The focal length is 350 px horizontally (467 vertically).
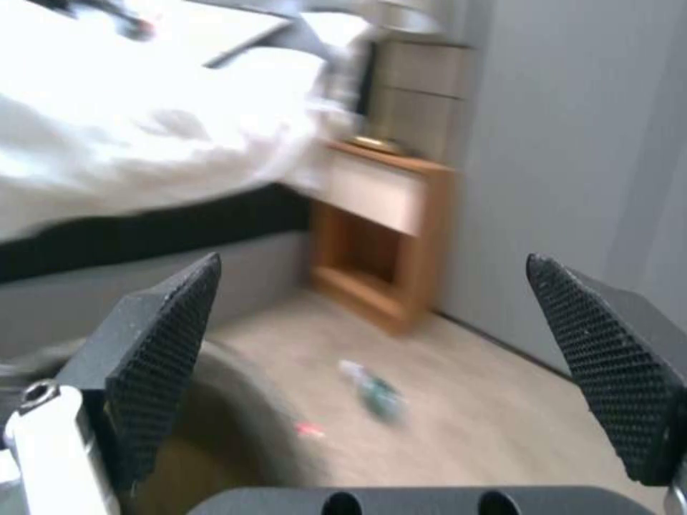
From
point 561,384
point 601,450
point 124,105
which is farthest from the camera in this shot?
point 561,384

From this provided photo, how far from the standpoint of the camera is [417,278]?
1.169m

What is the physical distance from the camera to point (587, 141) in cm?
101.1

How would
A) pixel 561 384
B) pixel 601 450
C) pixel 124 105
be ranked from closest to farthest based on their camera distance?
1. pixel 124 105
2. pixel 601 450
3. pixel 561 384

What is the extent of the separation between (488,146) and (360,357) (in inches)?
27.23

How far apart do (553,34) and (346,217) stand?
31.46 inches

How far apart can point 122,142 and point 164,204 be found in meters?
0.128

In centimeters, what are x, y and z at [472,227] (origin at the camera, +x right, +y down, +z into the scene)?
(47.4, -8.9, 126.3)

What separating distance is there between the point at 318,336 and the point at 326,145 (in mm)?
486

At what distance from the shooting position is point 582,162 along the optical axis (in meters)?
1.027

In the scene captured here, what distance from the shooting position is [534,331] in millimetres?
1191

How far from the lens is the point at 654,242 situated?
3.145ft

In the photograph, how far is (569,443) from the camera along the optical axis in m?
0.859

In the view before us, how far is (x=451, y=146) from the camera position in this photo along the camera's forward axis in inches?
49.54

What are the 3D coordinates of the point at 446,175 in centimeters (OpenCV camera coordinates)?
(35.3, -21.6, 117.6)

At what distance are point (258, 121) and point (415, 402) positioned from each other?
2.230 feet

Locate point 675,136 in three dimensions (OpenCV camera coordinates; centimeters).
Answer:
(87.2, -24.3, 89.7)

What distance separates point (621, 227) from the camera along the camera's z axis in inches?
39.30

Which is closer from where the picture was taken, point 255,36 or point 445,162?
point 255,36

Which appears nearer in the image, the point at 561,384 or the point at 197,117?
the point at 197,117

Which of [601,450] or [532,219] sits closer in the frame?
[601,450]

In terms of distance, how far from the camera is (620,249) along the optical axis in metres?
1.007

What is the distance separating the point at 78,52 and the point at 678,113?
1.369m
